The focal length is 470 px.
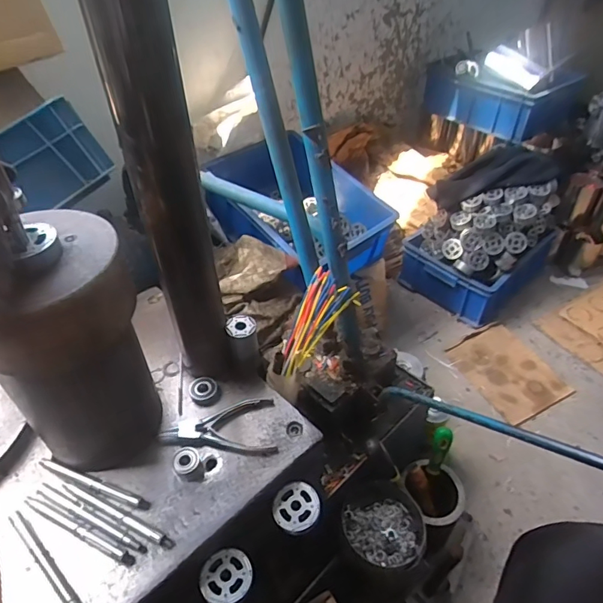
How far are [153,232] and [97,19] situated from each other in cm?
18.4

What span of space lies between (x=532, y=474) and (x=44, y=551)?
0.901 m

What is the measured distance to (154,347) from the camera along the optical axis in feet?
2.164

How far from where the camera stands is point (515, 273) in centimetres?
126.7

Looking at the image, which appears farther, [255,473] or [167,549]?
[255,473]

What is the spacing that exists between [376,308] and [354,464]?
0.534 m

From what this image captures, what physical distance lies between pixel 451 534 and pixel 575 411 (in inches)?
17.16

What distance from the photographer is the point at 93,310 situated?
1.247 feet

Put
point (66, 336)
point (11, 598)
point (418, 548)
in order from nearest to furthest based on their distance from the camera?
point (66, 336) < point (11, 598) < point (418, 548)

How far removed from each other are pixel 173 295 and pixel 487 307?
96.5cm

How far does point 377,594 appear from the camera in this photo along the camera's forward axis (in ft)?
2.620

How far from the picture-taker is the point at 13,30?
0.606 m

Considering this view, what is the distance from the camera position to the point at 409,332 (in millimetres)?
1249

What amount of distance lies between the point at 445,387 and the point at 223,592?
0.811 metres

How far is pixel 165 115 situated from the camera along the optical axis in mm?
400

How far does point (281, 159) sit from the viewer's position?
0.565 metres

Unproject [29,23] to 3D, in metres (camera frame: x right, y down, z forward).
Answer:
(-0.356, -0.364, 0.610)

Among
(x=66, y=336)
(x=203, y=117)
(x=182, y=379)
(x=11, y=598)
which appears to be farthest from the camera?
(x=203, y=117)

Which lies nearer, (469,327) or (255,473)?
(255,473)

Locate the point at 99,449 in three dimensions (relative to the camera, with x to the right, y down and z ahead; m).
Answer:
(-0.215, 0.157, 0.495)

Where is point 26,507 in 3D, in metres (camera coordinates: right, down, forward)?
(-0.284, 0.213, 0.482)

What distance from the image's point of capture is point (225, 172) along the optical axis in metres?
1.129

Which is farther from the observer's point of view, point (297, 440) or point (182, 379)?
point (182, 379)
